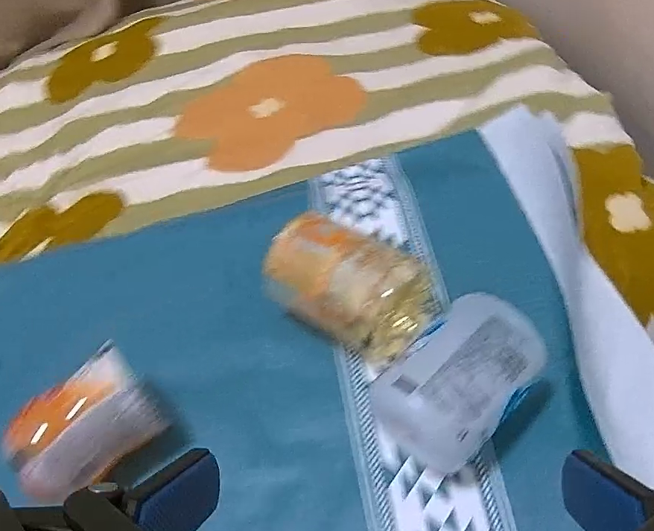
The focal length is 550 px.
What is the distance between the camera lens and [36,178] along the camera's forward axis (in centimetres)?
81.3

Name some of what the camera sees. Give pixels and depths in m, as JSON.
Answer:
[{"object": "yellow cup", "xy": [357, 287], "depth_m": 0.271}, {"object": "white cup", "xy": [460, 377], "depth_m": 0.223}]

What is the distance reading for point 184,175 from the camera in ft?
2.387

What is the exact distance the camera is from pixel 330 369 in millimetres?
305

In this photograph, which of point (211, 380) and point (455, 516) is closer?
point (455, 516)

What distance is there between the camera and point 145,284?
370mm

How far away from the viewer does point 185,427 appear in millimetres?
295

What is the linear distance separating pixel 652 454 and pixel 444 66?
2.209 ft

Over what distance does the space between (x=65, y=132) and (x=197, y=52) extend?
0.868ft

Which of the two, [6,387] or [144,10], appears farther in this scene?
[144,10]

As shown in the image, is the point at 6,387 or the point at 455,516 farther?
the point at 6,387

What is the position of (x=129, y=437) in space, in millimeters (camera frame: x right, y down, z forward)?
(-99, 82, 253)

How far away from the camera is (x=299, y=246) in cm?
29.0

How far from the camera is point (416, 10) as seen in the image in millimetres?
908

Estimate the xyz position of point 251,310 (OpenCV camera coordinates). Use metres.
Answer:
(-0.047, 0.027, 0.339)

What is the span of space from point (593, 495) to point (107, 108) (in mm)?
941

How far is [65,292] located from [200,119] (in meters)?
0.479

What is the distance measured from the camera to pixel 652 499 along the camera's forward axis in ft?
0.271
